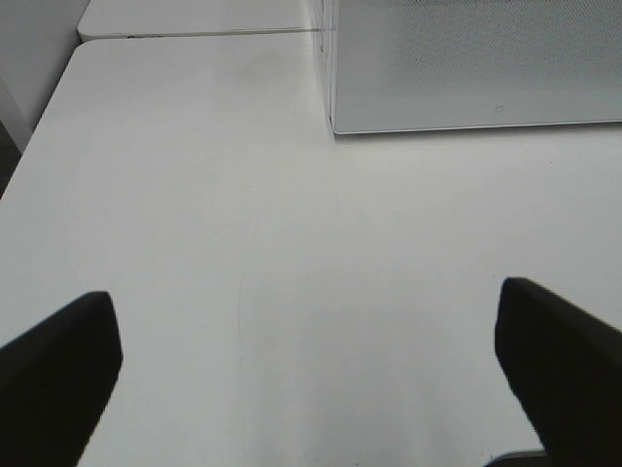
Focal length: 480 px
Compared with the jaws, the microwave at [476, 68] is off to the right.
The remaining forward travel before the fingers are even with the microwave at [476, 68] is 0.344 m.
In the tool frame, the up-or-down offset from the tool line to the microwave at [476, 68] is 0.039 m up.
